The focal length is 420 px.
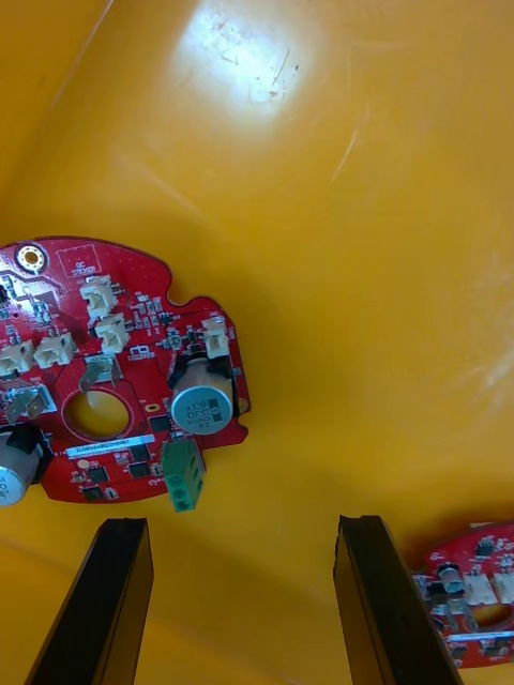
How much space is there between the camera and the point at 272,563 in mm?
155

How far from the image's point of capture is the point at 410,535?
0.153 meters

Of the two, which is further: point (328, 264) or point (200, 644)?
point (200, 644)

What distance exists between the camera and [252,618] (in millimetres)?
163

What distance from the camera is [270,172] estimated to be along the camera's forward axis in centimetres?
11.4

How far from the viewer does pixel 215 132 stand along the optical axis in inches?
4.34

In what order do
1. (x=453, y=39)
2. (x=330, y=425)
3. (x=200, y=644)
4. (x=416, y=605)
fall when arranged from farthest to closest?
(x=200, y=644)
(x=330, y=425)
(x=453, y=39)
(x=416, y=605)

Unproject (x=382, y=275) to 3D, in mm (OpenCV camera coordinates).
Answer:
(40, -17, 123)

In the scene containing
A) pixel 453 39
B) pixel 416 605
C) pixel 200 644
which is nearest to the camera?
pixel 416 605

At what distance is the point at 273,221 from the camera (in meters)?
0.118

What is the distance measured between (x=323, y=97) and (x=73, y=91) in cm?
6.4

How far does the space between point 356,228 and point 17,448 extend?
0.115m

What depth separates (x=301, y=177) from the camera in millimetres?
114

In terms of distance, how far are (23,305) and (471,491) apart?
0.157 metres

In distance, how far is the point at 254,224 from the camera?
0.386ft

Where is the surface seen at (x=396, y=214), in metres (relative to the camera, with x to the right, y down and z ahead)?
(0.042, -0.033, 0.118)

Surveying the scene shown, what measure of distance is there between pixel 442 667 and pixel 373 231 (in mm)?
98

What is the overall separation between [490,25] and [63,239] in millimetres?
120

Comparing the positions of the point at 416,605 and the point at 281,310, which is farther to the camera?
the point at 281,310

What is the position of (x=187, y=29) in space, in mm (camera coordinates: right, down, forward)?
(-15, -75, 103)

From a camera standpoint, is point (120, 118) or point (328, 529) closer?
point (120, 118)

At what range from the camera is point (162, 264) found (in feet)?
0.346
